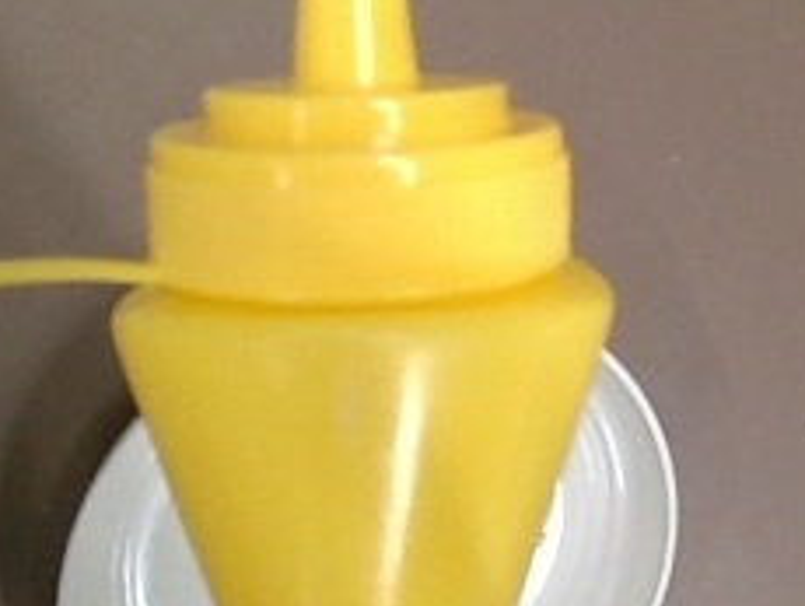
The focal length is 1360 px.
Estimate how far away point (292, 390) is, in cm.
11.1
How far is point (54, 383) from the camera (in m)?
0.373
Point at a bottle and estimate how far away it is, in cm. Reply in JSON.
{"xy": [362, 341], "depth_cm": 11.0}
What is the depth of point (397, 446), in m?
0.112
